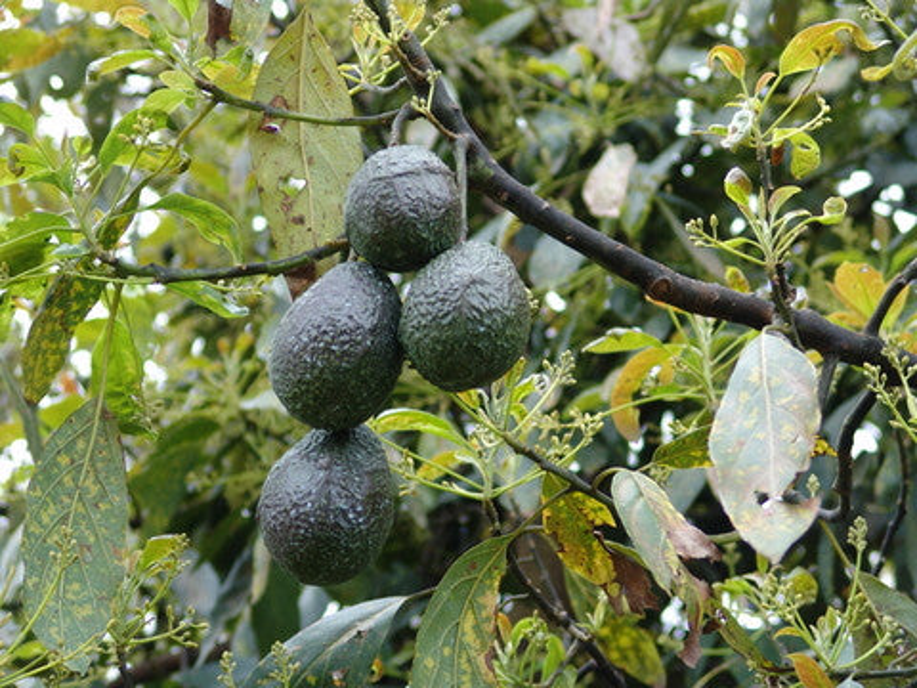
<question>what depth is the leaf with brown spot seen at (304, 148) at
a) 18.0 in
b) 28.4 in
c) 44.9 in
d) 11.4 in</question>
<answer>c) 44.9 in</answer>
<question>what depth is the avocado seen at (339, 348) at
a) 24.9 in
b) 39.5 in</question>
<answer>b) 39.5 in</answer>
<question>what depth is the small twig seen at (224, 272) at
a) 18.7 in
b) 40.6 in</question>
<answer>b) 40.6 in</answer>
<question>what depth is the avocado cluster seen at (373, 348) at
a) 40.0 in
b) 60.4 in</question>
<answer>a) 40.0 in</answer>
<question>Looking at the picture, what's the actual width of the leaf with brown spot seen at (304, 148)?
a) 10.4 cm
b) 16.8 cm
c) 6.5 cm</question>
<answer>c) 6.5 cm</answer>
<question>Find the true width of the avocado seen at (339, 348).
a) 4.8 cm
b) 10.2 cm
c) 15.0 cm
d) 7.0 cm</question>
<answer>d) 7.0 cm</answer>
